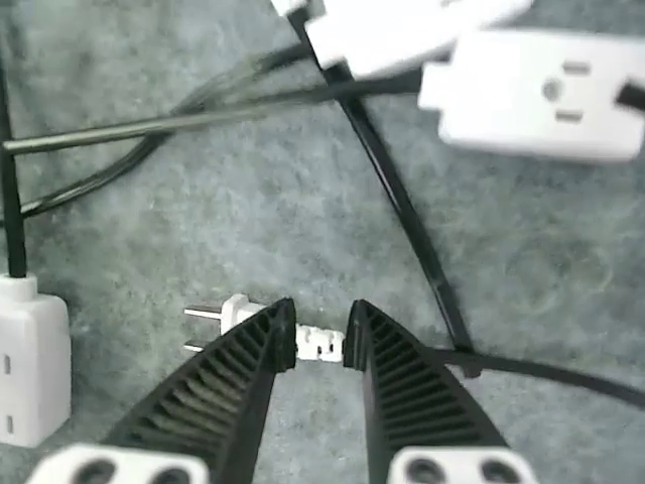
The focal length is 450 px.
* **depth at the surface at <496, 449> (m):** 0.079
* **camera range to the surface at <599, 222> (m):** 0.136
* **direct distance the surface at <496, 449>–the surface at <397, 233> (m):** 0.076
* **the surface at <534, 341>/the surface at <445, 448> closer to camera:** surface at <445, 448>
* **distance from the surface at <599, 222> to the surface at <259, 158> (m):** 0.106
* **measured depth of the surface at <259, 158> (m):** 0.146
